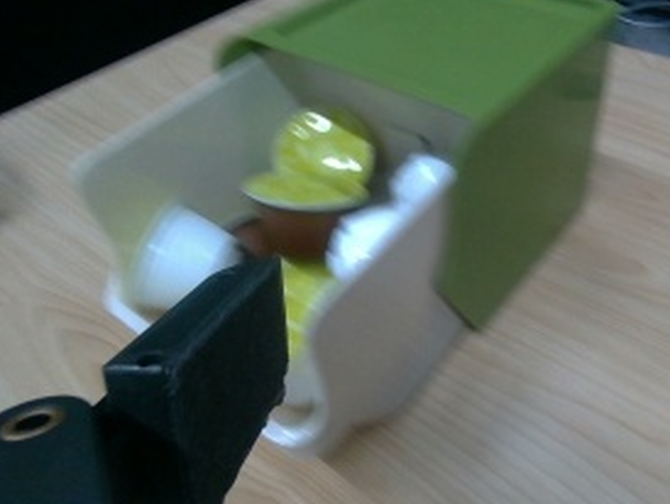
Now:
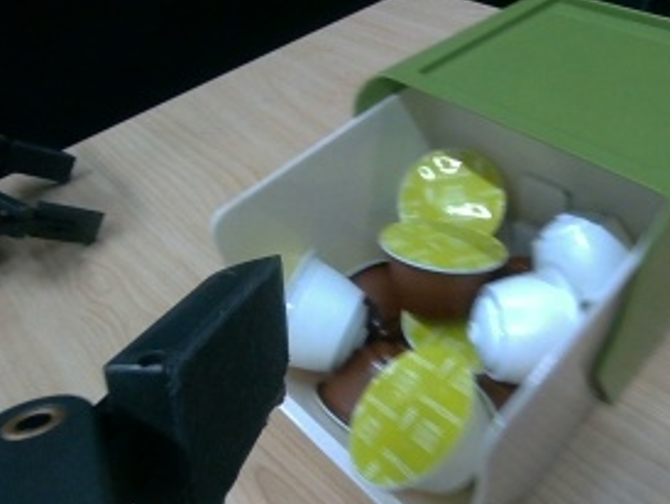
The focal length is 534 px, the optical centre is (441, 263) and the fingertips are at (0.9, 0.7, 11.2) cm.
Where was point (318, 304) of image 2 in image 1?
[188, 250]
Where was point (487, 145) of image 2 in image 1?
[353, 102]
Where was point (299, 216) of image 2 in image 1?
[170, 173]
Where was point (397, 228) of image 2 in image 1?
[263, 178]
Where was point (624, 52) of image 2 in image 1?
[468, 10]
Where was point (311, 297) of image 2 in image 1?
[181, 243]
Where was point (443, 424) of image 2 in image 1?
[297, 338]
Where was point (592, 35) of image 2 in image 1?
out of view
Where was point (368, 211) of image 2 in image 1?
[241, 168]
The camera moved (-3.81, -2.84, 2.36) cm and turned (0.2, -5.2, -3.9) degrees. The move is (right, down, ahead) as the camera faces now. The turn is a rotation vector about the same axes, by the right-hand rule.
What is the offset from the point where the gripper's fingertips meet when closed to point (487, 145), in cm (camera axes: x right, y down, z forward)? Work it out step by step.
Match in image 1: (353, 102)
Lens distortion: small
Without the rotation = (353, 102) rotated by (-0.2, 5.2, 3.9) degrees = (413, 102)
Parallax in x = 413 - 487 = -74 px
Pixels from centre = 413 - 441 = -28 px
Depth = (focal length × move right - pixels from centre × move ahead) / parallax = (534 × (-3.81) - (-28) × 2.36) / (-74) = (-2034.54 - (-66.08)) / (-74) = -1968.46 / (-74) = 26.6 cm
Right of the camera = (x - centre x) × depth / focal length = (487 - 441) × 26.6 / 534 = 2.3 cm
Down from the camera = (y - centre y) × depth / focal length = (145 - 263) × 26.6 / 534 = -5.9 cm
Offset = (right, down, depth) - fingertips = (2.3, -5.9, 26.6) - (0.9, 0.7, 11.2) = (1.4, -6.6, 15.4) cm
Would the fingertips close on that exact spot? no
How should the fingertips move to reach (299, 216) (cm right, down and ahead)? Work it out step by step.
Match in image 1: (170, 173)
Lens distortion: small
Without the rotation = (170, 173) rotated by (-0.2, 5.2, 3.9) degrees = (235, 163)
Parallax in x = 235 - 299 = -64 px
Pixels from centre = 235 - 441 = -206 px
Depth = (focal length × move right - pixels from centre × move ahead) / parallax = (534 × (-3.81) - (-206) × 2.36) / (-64) = (-2034.54 - (-486.16)) / (-64) = -1548.38 / (-64) = 24.2 cm
Right of the camera = (x - centre x) × depth / focal length = (299 - 441) × 24.2 / 534 = -6.4 cm
Down from the camera = (y - centre y) × depth / focal length = (216 - 263) × 24.2 / 534 = -2.1 cm
Offset = (right, down, depth) - fingertips = (-6.4, -2.1, 24.2) - (0.9, 0.7, 11.2) = (-7.3, -2.8, 13.0) cm
Would the fingertips close on that exact spot? no
